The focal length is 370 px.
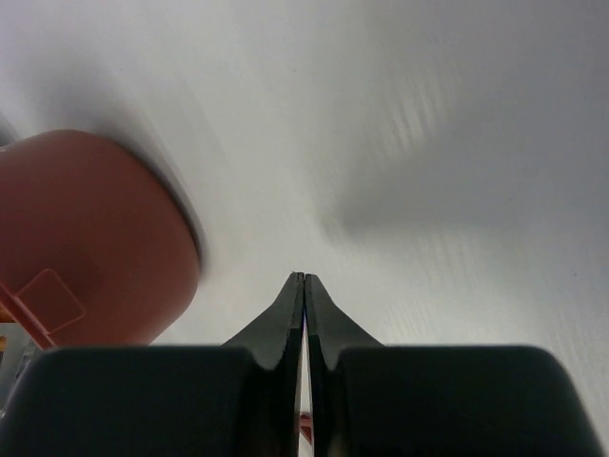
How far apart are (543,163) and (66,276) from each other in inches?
7.29

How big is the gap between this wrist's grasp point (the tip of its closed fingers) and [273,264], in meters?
0.05

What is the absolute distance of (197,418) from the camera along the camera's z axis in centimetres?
3.0

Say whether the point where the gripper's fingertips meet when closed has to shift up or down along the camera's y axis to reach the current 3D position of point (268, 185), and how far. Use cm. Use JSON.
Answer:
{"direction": "up", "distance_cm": 4.1}

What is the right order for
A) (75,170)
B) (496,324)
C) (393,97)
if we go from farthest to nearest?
1. (75,170)
2. (496,324)
3. (393,97)

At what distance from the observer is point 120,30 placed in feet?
0.55

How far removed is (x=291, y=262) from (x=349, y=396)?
6.21 inches

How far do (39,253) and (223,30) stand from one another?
12.1 centimetres

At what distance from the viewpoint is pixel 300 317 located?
98mm

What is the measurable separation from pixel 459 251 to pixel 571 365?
0.06 meters

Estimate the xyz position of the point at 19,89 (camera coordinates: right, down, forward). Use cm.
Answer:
(-20.2, -10.0, 25.8)

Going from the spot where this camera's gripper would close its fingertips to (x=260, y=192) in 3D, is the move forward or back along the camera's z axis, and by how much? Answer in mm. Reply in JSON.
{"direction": "forward", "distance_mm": 24}

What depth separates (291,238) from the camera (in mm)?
178

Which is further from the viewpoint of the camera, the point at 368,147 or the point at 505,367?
the point at 368,147

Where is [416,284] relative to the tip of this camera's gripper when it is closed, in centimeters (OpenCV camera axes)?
(4.5, 0.1, 0.1)

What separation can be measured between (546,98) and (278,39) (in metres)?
0.08

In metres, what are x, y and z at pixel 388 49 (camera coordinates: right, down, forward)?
(0.023, -0.053, 0.107)

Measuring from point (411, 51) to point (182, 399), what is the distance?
105 mm

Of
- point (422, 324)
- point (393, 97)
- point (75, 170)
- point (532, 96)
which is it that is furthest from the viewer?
point (75, 170)

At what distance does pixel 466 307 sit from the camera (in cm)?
14.2

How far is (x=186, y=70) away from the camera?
6.16 inches

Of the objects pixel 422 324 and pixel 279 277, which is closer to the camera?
pixel 422 324

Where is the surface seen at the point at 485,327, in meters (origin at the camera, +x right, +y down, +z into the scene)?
(0.068, 0.037, 0.142)

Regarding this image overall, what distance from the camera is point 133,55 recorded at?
17.1cm

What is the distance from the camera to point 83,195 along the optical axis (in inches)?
7.07

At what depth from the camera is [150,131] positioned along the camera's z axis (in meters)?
0.20
